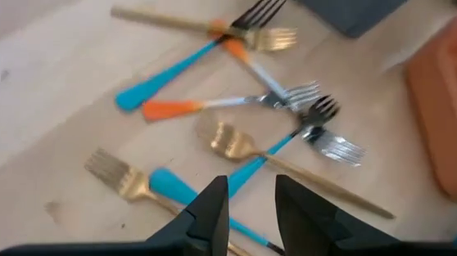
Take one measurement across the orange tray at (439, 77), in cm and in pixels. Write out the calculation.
Physical span ≈ 16.5 cm
Edge pixels: (445, 27), (445, 190)
Span in pixels = 190 - 27 = 163 px
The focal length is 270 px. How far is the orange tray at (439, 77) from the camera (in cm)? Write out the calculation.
Distance = focal length * physical span / span in pixels = 270 * 16.5 / 163 = 27.3 cm
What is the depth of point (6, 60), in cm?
22.7
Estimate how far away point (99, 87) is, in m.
0.238
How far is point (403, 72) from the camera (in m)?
0.321
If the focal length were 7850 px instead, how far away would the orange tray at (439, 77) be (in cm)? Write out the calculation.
Distance = focal length * physical span / span in pixels = 7850 * 16.5 / 163 = 794.6 cm
